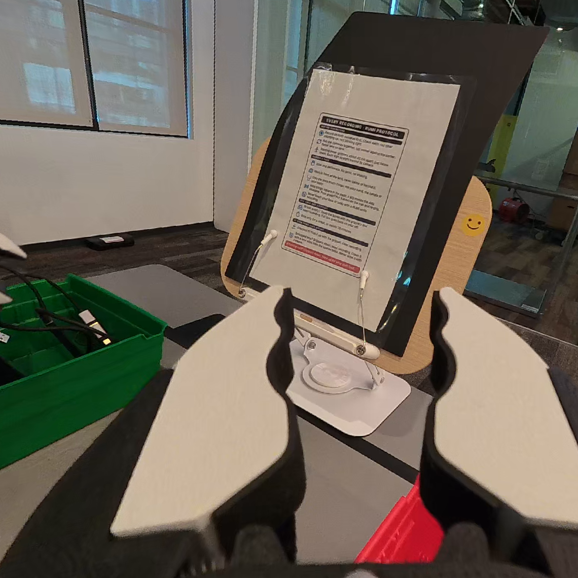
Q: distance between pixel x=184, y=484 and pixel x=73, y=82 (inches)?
134.5 in

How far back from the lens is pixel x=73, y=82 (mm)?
2964 mm

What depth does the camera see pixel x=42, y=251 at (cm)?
303.1 cm

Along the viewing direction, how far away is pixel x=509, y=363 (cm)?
8.5 cm

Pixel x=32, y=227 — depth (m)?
2.987 m

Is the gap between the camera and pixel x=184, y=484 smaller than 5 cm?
No

